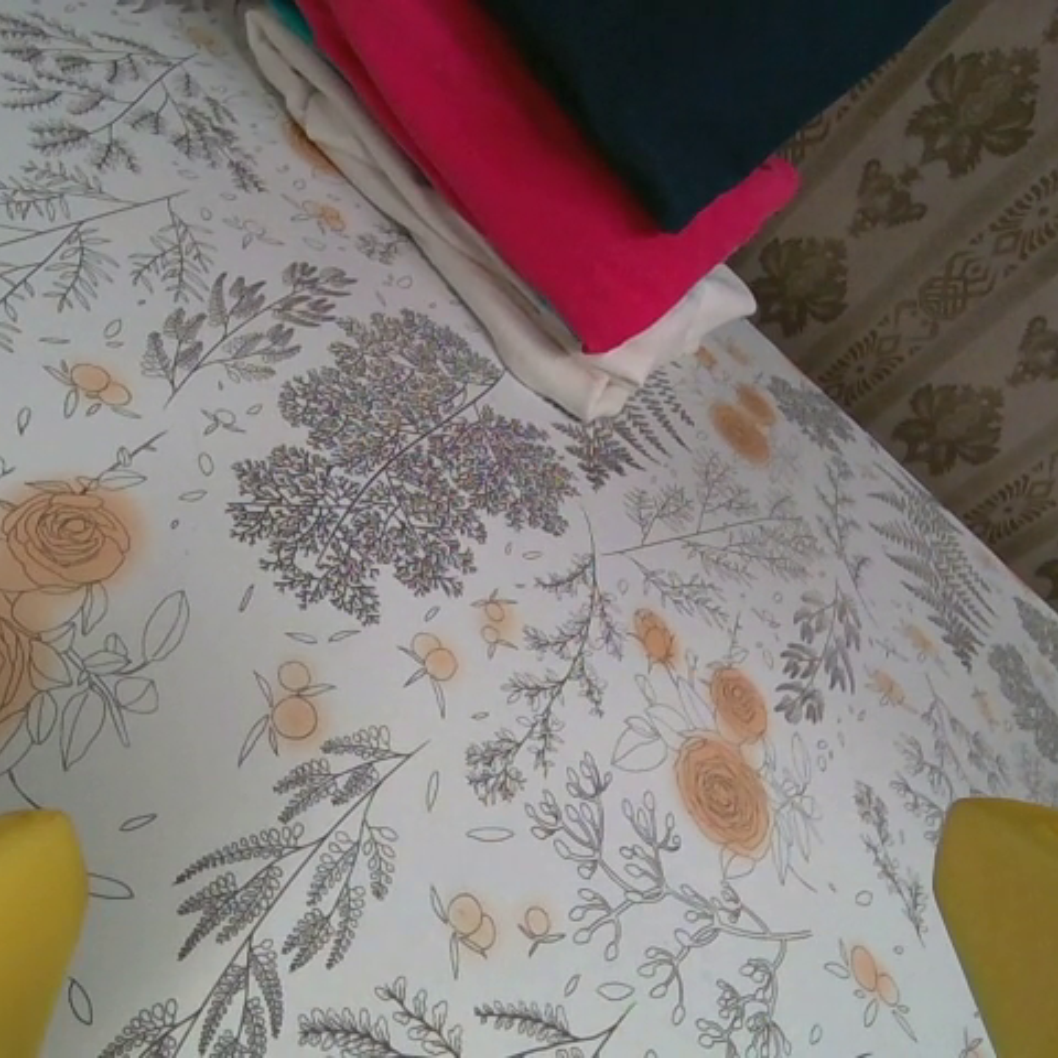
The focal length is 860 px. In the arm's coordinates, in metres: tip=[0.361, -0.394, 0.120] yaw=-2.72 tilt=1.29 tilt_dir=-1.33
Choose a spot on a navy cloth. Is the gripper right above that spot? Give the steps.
Navy cloth: at (688, 89)
Going straight down, the gripper lands at: (220, 1054)
Gap right in the image ≈ 0.057 m
Gap up in the image ≈ 0.263 m
Image right, in the arm's axes = (cos(yaw), sin(yaw)) = (cos(-2.72), sin(-2.72)) = (-0.912, -0.409)
Image up, in the arm's axes = (-sin(yaw), cos(yaw)) = (0.409, -0.912)
Move = gap right · image right + gap up · image up = 0.057 · (-0.912, -0.409) + 0.263 · (0.409, -0.912) = (0.056, -0.263) m
Target = tip + move = (0.361, -0.394) + (0.056, -0.263) = (0.417, -0.657) m
Length of the move = √(0.056² + (-0.263)²) = 0.269 m
Lined up (within 0.02 m)? 0.269 ≥ 0.02, so no
